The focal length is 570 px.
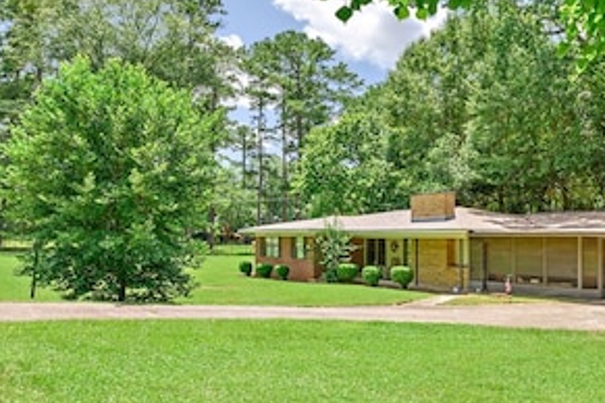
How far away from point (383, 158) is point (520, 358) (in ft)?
85.0

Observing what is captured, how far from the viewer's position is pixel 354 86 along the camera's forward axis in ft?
162

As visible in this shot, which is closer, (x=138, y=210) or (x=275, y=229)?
(x=138, y=210)

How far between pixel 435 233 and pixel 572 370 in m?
13.1

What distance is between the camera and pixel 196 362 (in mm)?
7900

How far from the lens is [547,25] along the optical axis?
25.4 metres

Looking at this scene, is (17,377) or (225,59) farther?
(225,59)

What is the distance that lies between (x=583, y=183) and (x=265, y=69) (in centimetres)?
2819

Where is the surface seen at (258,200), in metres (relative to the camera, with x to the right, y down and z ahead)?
(-3.17, 0.02, 49.64)

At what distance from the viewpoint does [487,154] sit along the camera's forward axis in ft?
89.9

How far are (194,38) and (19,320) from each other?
3414 centimetres

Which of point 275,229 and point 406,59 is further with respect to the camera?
point 406,59

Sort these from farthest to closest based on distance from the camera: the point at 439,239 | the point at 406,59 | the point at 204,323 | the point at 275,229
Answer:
the point at 406,59, the point at 275,229, the point at 439,239, the point at 204,323

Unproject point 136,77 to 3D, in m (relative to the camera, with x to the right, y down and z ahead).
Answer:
(-4.40, -3.41, 17.72)

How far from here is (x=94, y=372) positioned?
23.6 ft

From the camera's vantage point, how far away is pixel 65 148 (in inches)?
657

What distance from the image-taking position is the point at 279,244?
2774 centimetres

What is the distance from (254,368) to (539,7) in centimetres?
2431

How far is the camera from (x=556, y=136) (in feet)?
79.5

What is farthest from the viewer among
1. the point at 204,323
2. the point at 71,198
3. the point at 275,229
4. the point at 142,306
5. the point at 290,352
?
the point at 275,229

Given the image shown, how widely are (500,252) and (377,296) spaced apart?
5315mm

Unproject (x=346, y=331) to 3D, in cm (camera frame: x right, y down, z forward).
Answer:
(85, 239, 1045)

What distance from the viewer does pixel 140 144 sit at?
16.9 meters
